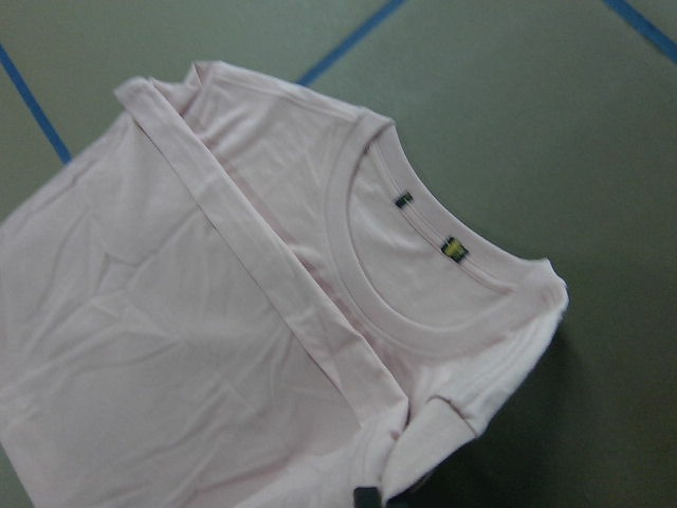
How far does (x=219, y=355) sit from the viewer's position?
1.143ft

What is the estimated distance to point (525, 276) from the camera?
30.5cm

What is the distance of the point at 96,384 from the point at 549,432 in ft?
1.050

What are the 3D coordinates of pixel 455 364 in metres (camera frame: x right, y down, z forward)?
(0.072, 0.070, 0.306)

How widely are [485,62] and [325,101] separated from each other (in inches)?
4.64

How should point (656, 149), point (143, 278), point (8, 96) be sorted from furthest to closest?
point (8, 96) → point (143, 278) → point (656, 149)

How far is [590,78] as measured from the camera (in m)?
0.331

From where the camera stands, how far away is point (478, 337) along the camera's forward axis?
306mm

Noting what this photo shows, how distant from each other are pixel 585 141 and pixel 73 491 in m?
0.440

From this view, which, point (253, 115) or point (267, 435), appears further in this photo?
point (253, 115)

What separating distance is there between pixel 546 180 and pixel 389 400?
7.00 inches

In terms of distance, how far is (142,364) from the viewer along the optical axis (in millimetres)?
362

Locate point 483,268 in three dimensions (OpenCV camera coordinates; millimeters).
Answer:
(93, 10, 316)

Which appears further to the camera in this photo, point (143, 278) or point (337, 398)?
point (143, 278)

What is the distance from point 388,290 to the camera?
12.93 inches

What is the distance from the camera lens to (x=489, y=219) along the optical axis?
32.9 cm

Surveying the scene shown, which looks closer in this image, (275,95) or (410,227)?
(410,227)

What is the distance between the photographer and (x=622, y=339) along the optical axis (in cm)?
29.8

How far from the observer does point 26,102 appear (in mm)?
441

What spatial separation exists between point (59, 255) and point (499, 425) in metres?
0.356

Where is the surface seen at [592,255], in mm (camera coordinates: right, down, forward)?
(161, 2, 310)

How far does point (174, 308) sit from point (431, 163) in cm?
21.6

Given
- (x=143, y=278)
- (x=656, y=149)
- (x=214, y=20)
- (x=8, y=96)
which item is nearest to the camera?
(x=656, y=149)
